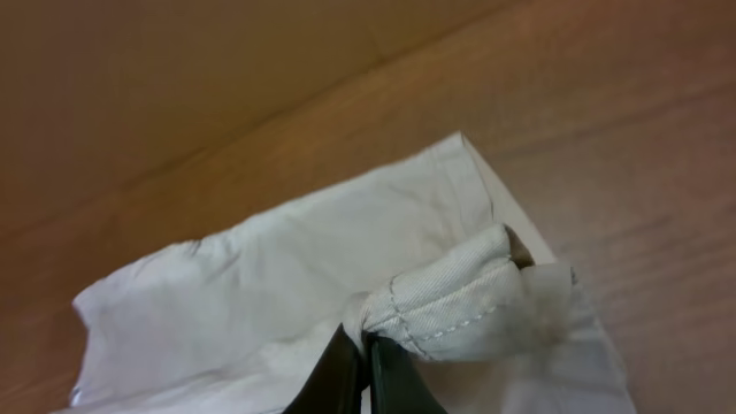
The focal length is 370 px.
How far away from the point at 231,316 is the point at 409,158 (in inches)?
9.73

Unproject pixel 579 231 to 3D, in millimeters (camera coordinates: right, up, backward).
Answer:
(166, -20, -288)

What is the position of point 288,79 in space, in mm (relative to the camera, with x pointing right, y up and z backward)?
(-89, 145, -430)

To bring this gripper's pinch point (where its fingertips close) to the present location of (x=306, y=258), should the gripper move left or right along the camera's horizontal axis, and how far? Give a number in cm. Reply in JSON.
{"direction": "left", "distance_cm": 5.9}

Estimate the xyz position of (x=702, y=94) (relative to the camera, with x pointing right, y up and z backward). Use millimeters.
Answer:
(263, 86, -288)

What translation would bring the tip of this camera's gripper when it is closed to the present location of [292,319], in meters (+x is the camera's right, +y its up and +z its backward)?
(-0.069, -0.075, -0.265)

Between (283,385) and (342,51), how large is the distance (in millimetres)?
335

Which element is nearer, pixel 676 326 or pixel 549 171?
pixel 676 326

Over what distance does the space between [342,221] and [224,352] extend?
0.588ft

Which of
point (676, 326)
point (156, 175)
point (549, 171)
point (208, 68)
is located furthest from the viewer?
point (156, 175)

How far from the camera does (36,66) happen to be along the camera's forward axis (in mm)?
357

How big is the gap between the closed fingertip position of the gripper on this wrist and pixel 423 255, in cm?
24.2

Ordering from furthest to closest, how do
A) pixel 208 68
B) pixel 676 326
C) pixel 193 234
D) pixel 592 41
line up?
pixel 193 234
pixel 208 68
pixel 592 41
pixel 676 326

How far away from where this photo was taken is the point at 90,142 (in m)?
0.458

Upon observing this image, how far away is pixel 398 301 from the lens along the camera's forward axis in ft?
0.277

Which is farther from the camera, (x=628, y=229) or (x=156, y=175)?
(x=156, y=175)

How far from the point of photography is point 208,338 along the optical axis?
0.390m

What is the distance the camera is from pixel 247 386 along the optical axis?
0.982 feet

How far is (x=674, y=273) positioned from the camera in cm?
25.3

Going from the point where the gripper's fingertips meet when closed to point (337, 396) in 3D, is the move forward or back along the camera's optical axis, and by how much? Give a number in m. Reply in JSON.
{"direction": "back", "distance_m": 0.036}

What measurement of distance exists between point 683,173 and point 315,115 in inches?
13.90

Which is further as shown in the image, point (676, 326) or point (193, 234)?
point (193, 234)

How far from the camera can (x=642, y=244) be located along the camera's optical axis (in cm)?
26.8

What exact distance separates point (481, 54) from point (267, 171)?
0.890 feet

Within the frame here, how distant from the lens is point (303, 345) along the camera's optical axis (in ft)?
0.988

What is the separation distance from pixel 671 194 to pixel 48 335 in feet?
2.339

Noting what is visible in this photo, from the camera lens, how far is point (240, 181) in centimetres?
45.9
